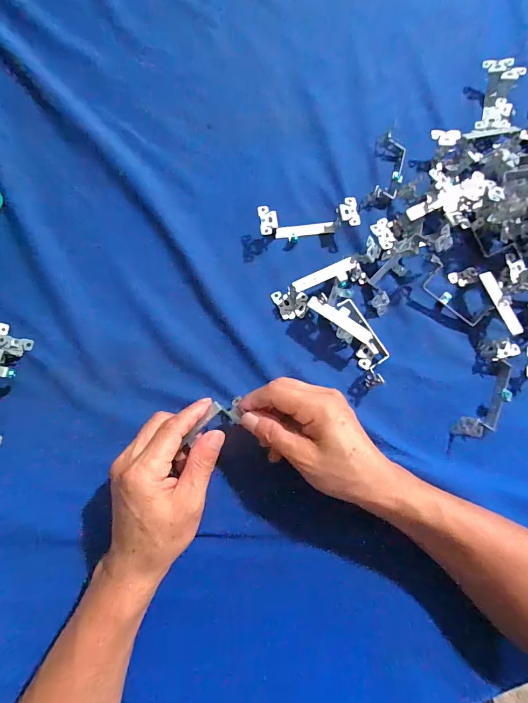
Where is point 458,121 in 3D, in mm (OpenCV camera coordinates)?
(240, -284, 447)

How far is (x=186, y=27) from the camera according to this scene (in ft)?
1.586

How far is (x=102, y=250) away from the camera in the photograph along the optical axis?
1.285 ft

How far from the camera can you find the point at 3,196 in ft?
1.316

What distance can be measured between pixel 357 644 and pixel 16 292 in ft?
1.588

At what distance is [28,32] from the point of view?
464 mm

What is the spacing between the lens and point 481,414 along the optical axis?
1.210ft

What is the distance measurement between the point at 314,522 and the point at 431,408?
0.163 metres

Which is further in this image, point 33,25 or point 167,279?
point 33,25

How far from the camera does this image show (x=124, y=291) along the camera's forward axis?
1.265ft

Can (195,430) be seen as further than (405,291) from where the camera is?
No

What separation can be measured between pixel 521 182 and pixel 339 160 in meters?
0.194

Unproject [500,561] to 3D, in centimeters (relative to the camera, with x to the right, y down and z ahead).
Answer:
(18.3, 16.2, 27.9)

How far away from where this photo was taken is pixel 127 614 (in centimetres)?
26.8

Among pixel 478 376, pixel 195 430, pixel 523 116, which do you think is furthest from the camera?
pixel 523 116

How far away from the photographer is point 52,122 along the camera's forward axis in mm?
425

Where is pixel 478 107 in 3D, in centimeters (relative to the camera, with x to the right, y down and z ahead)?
(27.1, -30.8, 45.6)

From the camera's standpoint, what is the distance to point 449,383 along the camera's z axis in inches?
14.86

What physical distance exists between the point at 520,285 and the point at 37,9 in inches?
26.93

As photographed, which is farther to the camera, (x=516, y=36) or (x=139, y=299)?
(x=516, y=36)

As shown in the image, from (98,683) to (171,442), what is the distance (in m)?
0.174

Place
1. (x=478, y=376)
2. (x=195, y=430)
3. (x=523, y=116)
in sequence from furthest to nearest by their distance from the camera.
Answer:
1. (x=523, y=116)
2. (x=478, y=376)
3. (x=195, y=430)

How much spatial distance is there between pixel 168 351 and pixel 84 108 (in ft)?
1.051
